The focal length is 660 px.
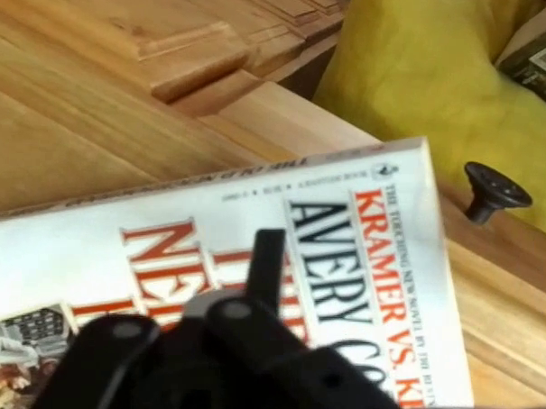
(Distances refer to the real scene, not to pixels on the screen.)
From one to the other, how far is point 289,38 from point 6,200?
1.058ft

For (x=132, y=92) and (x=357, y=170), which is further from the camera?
(x=132, y=92)

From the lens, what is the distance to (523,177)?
1.390ft

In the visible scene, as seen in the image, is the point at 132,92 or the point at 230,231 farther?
the point at 132,92

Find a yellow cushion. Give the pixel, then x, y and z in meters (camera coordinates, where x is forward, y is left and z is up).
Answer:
[442, 62], at (0.417, -0.109, 0.091)

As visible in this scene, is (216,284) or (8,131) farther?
(8,131)

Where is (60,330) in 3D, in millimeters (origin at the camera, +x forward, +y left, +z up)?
(203, 63, -38)

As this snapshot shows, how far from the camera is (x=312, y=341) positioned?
7.19 inches

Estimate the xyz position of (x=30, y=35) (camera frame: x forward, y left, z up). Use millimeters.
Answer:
(213, 77, 54)

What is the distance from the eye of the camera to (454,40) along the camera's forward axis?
0.421 metres

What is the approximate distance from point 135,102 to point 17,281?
0.210 ft

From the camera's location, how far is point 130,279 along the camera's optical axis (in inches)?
7.52

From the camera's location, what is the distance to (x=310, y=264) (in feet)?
0.575

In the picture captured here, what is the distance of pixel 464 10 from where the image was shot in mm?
428

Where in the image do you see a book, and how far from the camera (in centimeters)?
(198, 249), 18.2 centimeters

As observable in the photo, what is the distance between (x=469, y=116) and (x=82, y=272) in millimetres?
300

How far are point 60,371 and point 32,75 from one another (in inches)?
5.03

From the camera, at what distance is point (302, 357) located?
99mm

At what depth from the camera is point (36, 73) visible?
205 mm
